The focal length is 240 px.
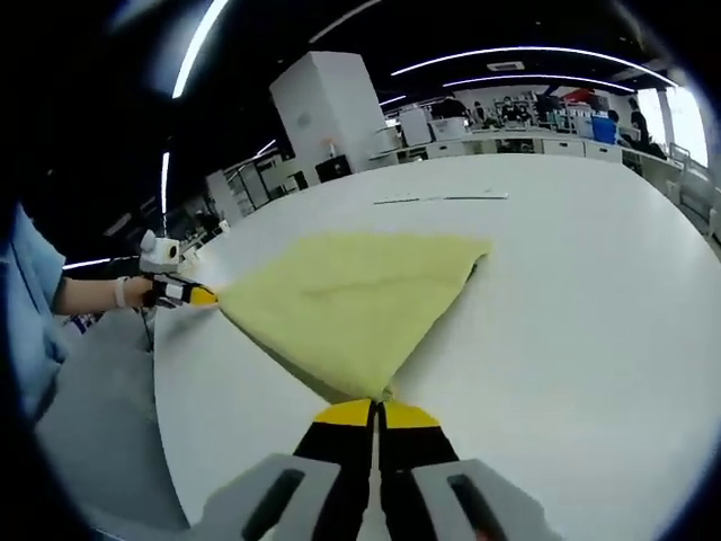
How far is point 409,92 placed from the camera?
4493mm

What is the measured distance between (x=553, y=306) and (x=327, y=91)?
9.677 feet

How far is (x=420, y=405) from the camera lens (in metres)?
0.125

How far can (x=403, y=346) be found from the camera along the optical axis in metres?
0.153

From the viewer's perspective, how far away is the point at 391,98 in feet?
14.758

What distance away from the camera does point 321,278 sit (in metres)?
0.275

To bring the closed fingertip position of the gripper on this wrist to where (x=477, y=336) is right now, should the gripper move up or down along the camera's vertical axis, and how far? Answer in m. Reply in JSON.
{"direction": "up", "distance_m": 0.021}

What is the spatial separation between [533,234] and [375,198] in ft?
1.337

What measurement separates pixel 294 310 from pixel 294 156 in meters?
3.416

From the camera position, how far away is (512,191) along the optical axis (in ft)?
1.175

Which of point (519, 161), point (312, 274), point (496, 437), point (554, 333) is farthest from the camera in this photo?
point (519, 161)

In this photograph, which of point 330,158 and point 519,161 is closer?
point 519,161

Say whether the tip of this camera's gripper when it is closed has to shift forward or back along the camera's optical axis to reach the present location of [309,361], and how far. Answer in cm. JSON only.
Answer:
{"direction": "forward", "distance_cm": 4.8}

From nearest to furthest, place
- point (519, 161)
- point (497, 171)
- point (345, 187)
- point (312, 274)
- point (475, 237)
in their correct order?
point (475, 237) → point (312, 274) → point (497, 171) → point (519, 161) → point (345, 187)

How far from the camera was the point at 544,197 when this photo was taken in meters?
0.301

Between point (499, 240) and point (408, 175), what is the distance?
582 millimetres

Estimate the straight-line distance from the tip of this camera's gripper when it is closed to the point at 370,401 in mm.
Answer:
27

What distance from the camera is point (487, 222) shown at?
0.931ft

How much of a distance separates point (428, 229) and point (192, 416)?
1.196 ft

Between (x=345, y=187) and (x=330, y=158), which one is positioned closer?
(x=345, y=187)

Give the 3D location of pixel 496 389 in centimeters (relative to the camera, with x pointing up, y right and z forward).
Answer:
(-5.9, 7.2, 11.5)

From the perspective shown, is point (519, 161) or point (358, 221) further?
point (519, 161)

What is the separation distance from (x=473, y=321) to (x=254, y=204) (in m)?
6.681

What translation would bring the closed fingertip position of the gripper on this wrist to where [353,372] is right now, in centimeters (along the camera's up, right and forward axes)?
(0.0, -2.4, 2.1)

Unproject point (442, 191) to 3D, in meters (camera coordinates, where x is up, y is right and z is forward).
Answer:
(0.203, 0.148, 0.457)

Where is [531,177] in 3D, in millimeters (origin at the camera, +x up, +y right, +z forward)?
(247, 358, 405)

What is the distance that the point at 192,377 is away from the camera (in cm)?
20.7
